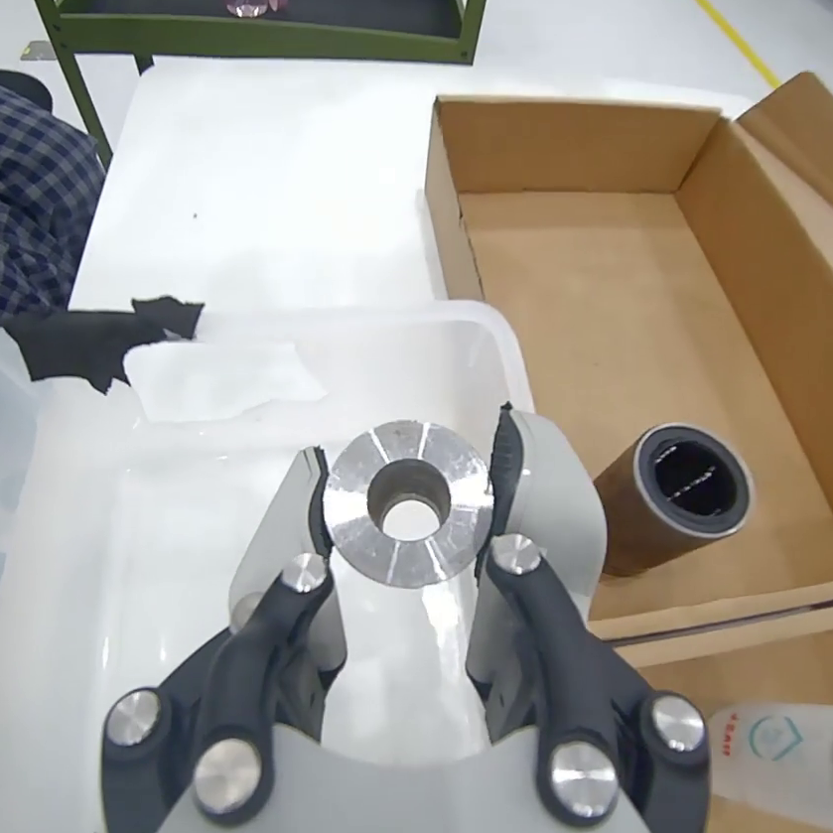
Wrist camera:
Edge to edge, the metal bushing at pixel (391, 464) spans 4 centimetres.
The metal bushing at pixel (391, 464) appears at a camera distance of 11 centimetres.
